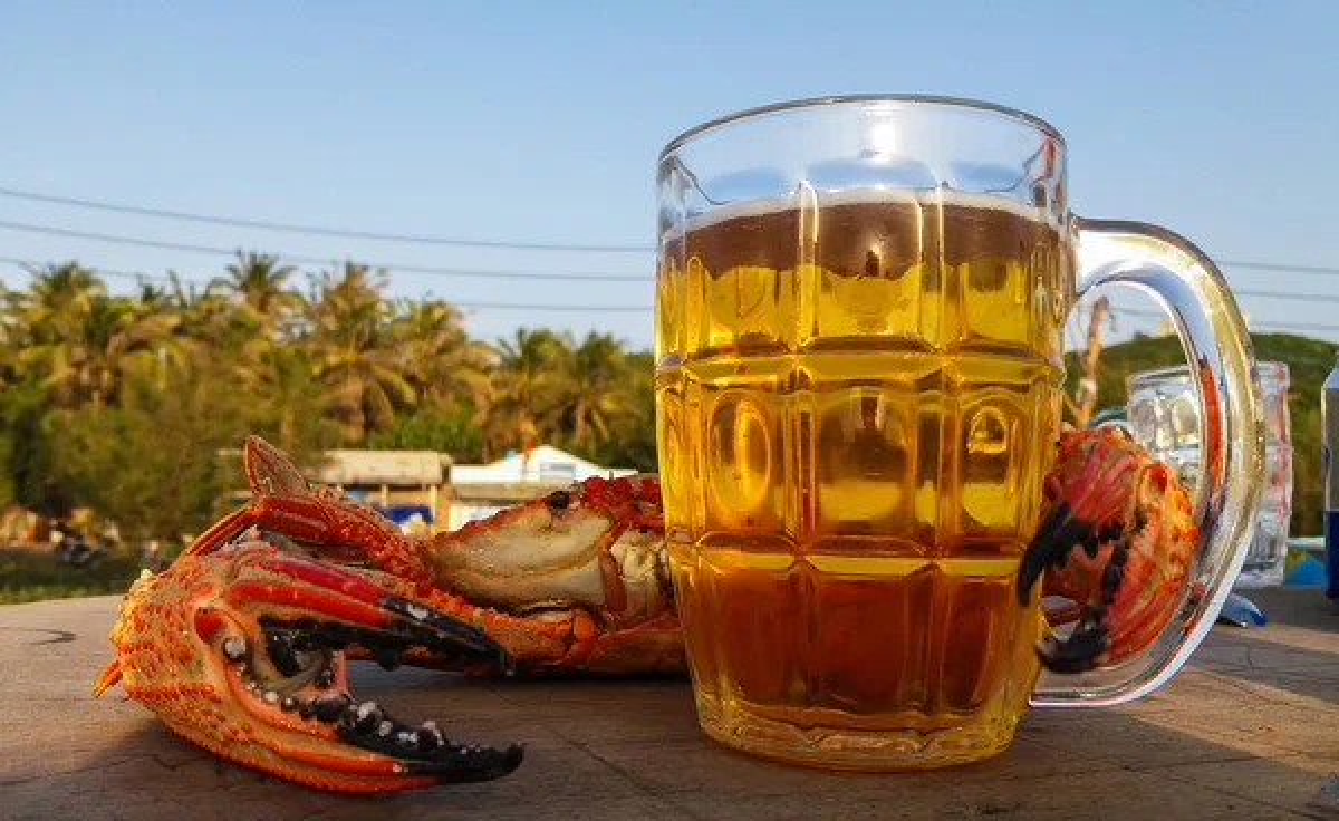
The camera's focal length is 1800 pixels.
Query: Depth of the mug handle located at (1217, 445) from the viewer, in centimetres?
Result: 39 centimetres
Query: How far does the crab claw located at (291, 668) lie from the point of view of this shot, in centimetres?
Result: 37 centimetres
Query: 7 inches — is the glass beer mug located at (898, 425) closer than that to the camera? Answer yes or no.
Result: no
